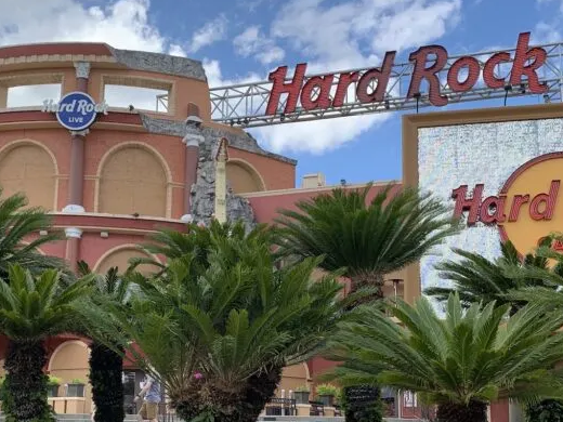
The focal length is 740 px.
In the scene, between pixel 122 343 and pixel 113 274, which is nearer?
pixel 122 343

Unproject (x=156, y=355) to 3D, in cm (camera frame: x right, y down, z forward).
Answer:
(-181, 209, 1040)

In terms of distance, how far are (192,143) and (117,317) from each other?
2425 cm

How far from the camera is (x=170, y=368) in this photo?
35.8ft

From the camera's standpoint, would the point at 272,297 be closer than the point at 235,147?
Yes

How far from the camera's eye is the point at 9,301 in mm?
11982

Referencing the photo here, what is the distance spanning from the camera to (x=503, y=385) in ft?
32.4

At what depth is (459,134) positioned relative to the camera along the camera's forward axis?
25.9 m

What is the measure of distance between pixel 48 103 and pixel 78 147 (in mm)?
2521

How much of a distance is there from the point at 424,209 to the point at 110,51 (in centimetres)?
2427

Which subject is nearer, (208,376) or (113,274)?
(208,376)

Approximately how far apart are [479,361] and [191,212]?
2488 cm

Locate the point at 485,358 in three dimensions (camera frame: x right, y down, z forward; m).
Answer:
(2.54, 1.85, 9.28)

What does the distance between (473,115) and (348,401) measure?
46.5ft

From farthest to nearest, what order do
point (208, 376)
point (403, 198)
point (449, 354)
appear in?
point (403, 198)
point (208, 376)
point (449, 354)

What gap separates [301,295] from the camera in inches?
438

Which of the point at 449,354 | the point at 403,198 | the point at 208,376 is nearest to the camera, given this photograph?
the point at 449,354

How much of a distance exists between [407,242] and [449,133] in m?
11.6

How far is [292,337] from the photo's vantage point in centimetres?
1126

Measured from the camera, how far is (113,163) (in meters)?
34.3

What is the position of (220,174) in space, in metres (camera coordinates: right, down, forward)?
(-2.75, -1.58, 33.01)

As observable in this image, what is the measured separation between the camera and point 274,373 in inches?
463

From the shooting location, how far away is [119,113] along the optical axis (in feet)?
112
